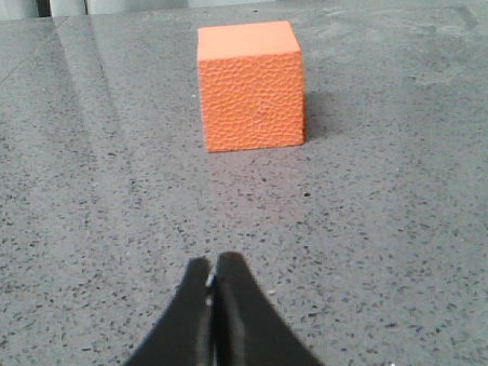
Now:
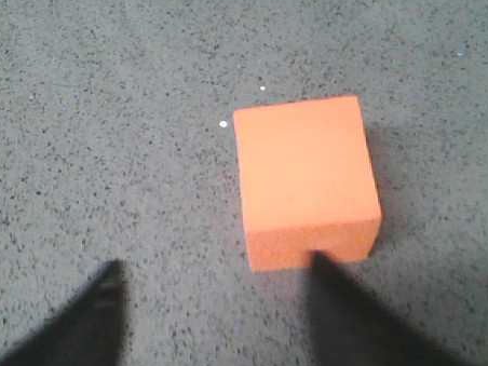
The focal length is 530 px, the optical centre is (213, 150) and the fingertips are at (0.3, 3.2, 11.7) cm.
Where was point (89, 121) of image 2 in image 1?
[86, 97]
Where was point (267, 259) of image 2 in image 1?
[217, 124]
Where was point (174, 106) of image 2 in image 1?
[156, 90]
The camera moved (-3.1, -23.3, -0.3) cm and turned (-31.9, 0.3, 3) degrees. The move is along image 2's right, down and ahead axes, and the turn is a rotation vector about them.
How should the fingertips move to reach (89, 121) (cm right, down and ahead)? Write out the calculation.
Same point in image 1: (86, 97)
Lens distortion: small
Without the rotation = (86, 97) rotated by (31.9, -0.3, -3) degrees = (38, -249)
Disparity in y = -249 - 121 = -370 px
Pixels from centre = -249 - 150 = -399 px
Depth = (focal length * move down - pixels from centre * move ahead) / disparity = (530 * (-23.3) - (-399) * (-0.3)) / (-370) = (-12349 - 119.7) / (-370) = -12468.7 / (-370) = 33.7 cm
Right of the camera = (x - centre x) * depth / focal length = (89 - 213) * 33.7 / 530 = -7.9 cm
Down from the camera = (y - centre y) * depth / focal length = (121 - 150) * 33.7 / 530 = -1.8 cm
From the fingertips = (right, down, depth) - fingertips = (-7.9, -1.8, 33.7) - (0.3, 3.2, 11.7) = (-8.2, -5.0, 22.0) cm
Is that point where the fingertips would close? no
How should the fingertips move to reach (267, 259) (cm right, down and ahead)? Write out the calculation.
Same point in image 1: (217, 124)
Lens distortion: small
Without the rotation = (217, 124) rotated by (31.9, -0.3, -3) degrees = (204, -217)
Disparity in y = -217 - 259 = -476 px
Pixels from centre = -217 - 150 = -367 px
Depth = (focal length * move down - pixels from centre * move ahead) / disparity = (530 * (-23.3) - (-367) * (-0.3)) / (-476) = (-12349 - 110.1) / (-476) = -12459.1 / (-476) = 26.2 cm
Right of the camera = (x - centre x) * depth / focal length = (267 - 213) * 26.2 / 530 = 2.7 cm
Down from the camera = (y - centre y) * depth / focal length = (259 - 150) * 26.2 / 530 = 5.4 cm
From the fingertips = (right, down, depth) - fingertips = (2.7, 5.4, 26.2) - (0.3, 3.2, 11.7) = (2.4, 2.2, 14.5) cm
Is that point where the fingertips would close? no
